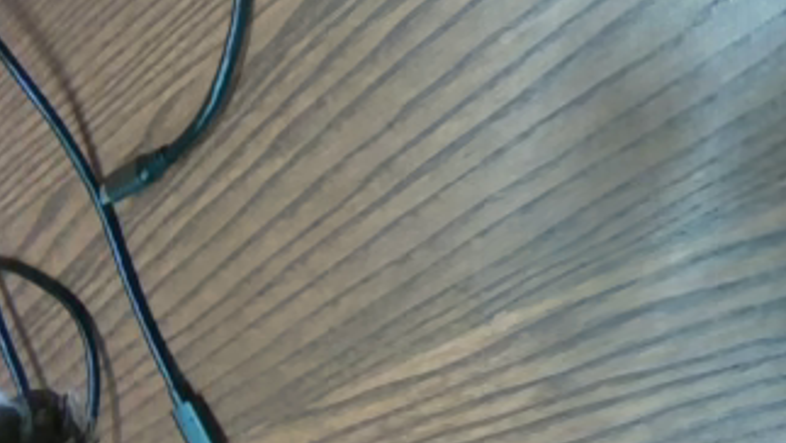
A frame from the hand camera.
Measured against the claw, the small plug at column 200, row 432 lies left.
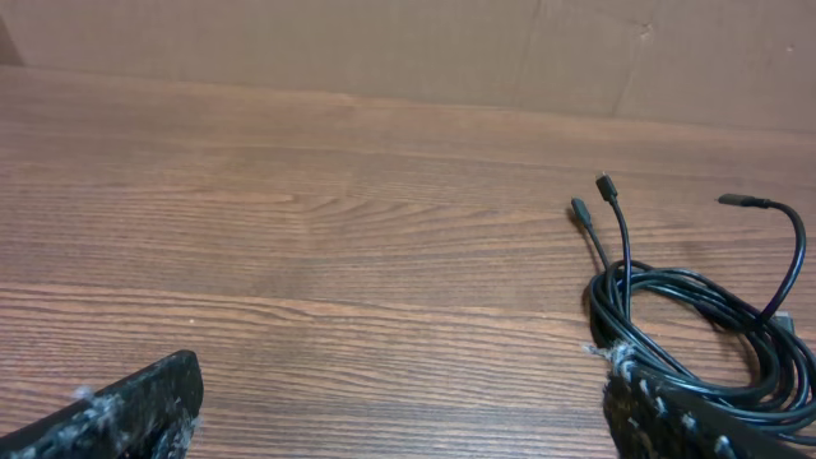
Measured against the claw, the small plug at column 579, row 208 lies right.
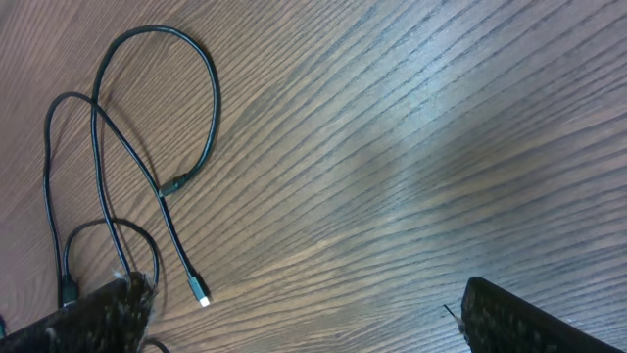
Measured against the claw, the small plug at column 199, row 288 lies left.
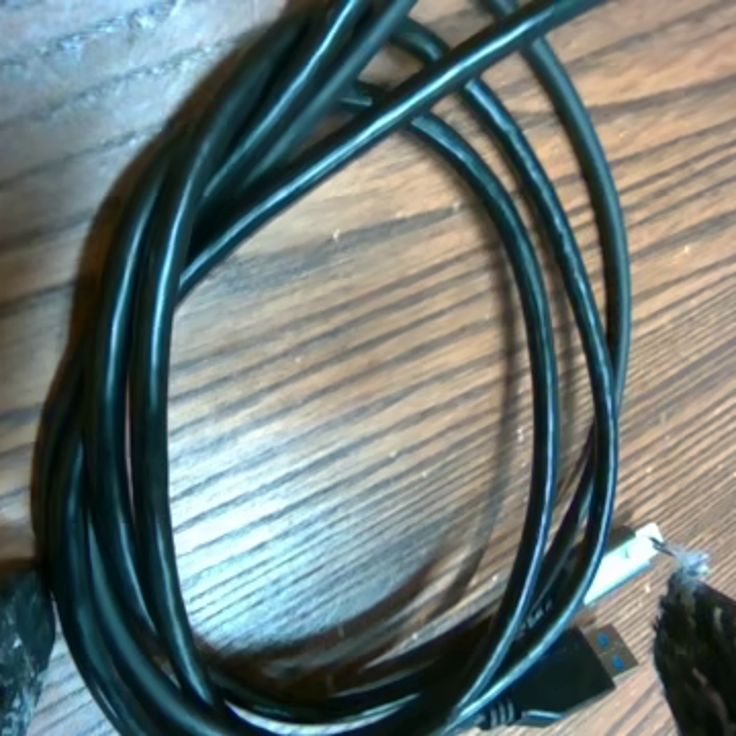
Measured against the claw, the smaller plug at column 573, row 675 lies right.
